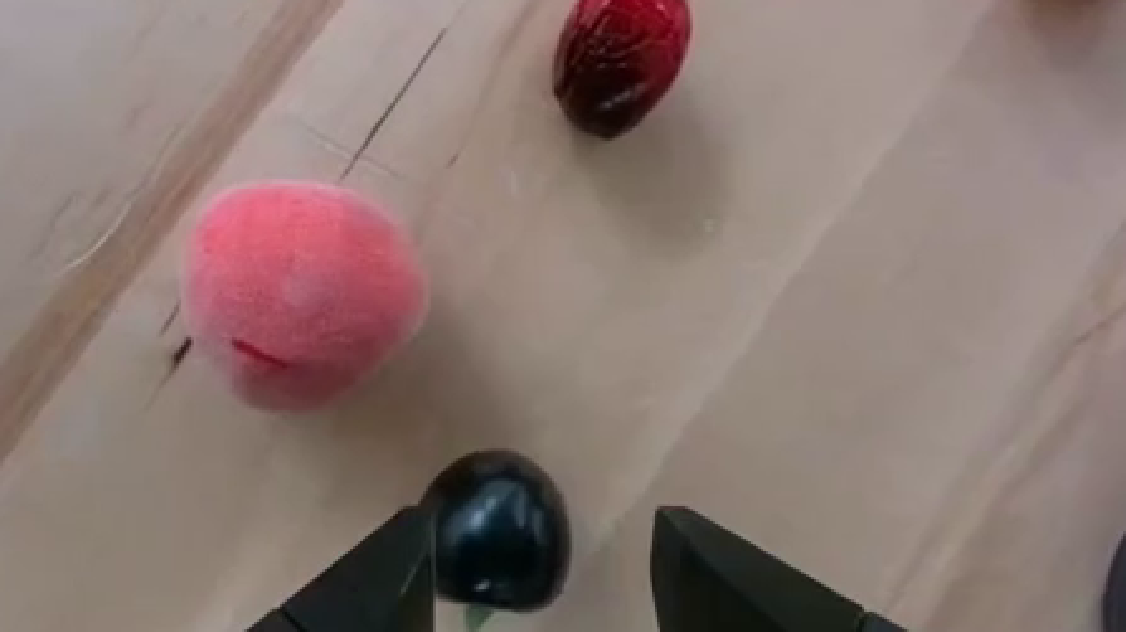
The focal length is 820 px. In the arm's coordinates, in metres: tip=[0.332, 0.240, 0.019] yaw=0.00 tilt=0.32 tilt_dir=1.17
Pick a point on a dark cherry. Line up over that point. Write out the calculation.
Dark cherry: at (505, 547)
Spot straight below the gripper: (540, 530)
Offset right in the image ~ -0.005 m
Offset up in the image ~ -0.002 m
Image right, in the arm's axes = (cos(yaw), sin(yaw)) = (cos(0.00), sin(0.00)) = (1.000, 0.000)
Image up, in the arm's axes = (-sin(yaw), cos(yaw)) = (0.000, 1.000)
Move = offset right * image right + offset up * image up = -0.005 * (1.000, 0.000) + (-0.002) * (0.000, 1.000) = (-0.005, -0.002) m
Goal = tip + move = (0.332, 0.240) + (-0.005, -0.002) = (0.327, 0.238) m
Distance to move = sqrt((-0.005)**2 + (-0.002)**2) = 0.005 m
Lined up to begin with (within 0.02 m)? 0.005 < 0.02, so yes
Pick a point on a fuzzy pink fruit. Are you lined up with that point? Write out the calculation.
Fuzzy pink fruit: at (303, 275)
Spot straight below the gripper: (540, 530)
Offset right in the image ~ -0.033 m
Offset up in the image ~ 0.036 m
Image right, in the arm's axes = (cos(yaw), sin(yaw)) = (cos(0.00), sin(0.00)) = (1.000, 0.000)
Image up, in the arm's axes = (-sin(yaw), cos(yaw)) = (0.000, 1.000)
Move = offset right * image right + offset up * image up = -0.033 * (1.000, 0.000) + 0.036 * (0.000, 1.000) = (-0.033, 0.036) m
Goal = tip + move = (0.332, 0.240) + (-0.033, 0.036) = (0.299, 0.276) m
Distance to move = sqrt((-0.033)**2 + 0.036**2) = 0.049 m
Lined up (within 0.02 m)? 0.049 >= 0.02, so no
